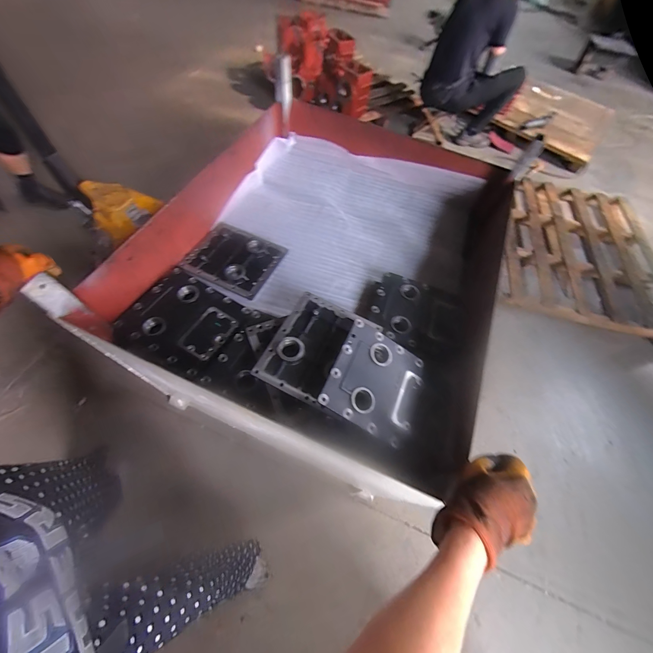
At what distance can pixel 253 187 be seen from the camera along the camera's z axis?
1.02 meters

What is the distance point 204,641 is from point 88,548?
1.427 ft

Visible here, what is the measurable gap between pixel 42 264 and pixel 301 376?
0.47 meters

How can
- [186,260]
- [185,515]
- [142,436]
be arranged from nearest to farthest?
[186,260], [185,515], [142,436]

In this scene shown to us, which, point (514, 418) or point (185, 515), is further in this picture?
point (514, 418)

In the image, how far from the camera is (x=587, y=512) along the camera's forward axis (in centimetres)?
114.9

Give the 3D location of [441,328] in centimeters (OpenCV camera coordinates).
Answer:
(30.8, 0.6, 78.6)

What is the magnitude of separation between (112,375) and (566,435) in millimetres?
1947

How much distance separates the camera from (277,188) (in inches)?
40.59

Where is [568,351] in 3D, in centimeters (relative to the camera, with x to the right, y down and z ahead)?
(130.3, 13.6, 157.9)

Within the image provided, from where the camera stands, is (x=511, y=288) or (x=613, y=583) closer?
(x=613, y=583)

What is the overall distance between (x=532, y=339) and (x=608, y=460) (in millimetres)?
617

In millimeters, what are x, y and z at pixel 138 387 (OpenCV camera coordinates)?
(-753, 245, 1176)

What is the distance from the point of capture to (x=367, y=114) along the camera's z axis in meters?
2.27

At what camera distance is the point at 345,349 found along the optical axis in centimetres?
62.8

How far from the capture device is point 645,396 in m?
1.46

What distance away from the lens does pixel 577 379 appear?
4.942ft

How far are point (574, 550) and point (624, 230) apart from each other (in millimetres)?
2012

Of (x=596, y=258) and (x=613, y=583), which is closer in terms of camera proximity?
(x=613, y=583)

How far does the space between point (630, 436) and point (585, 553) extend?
0.59 m

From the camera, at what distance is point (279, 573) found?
94.7cm

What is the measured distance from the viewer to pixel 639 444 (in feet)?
4.35

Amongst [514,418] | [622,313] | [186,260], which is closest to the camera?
[186,260]
